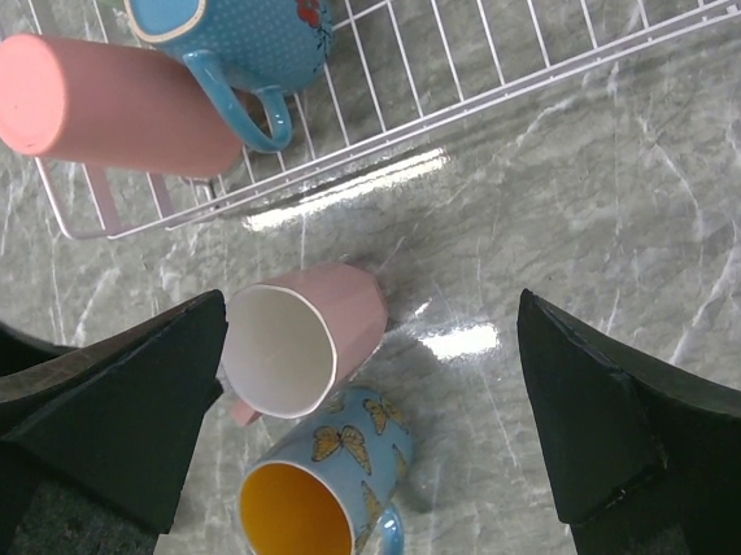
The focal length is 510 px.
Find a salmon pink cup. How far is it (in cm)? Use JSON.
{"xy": [103, 108], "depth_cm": 26.0}
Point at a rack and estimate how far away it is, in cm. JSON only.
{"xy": [546, 11], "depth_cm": 32.3}
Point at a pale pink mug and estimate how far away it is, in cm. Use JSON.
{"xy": [306, 341], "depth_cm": 35.1}
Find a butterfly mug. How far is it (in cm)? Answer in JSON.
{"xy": [331, 477], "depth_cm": 30.1}
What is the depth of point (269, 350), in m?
0.335
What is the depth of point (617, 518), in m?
0.084
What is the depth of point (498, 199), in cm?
35.1
